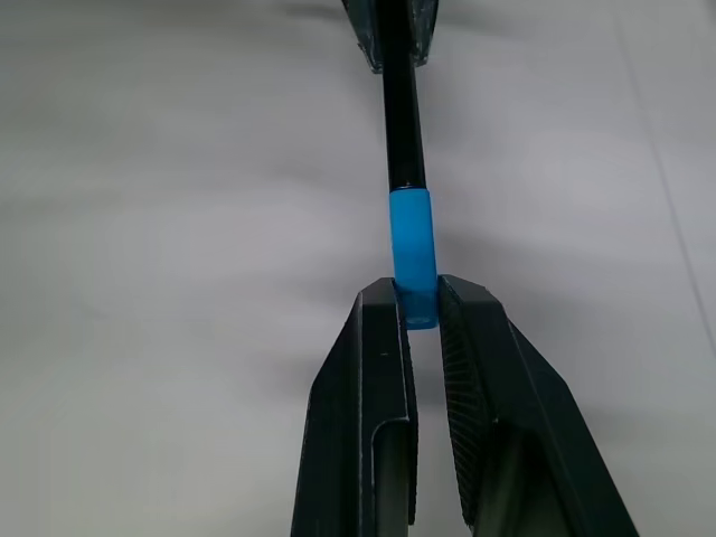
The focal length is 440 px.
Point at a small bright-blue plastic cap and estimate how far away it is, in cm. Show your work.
Pixel: (408, 253)
Edge pixels: (408, 188), (420, 329)
Apparent span = √((420 − 408)² + (329 − 188)²) = 142 px
True span ≈ 3.2 cm
Distance from the camera = focal length × true span ÷ apparent span = 440 × 3.2 ÷ 142 = 9.9 cm
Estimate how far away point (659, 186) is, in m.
0.28
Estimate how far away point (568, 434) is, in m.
0.06
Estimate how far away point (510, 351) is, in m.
0.07
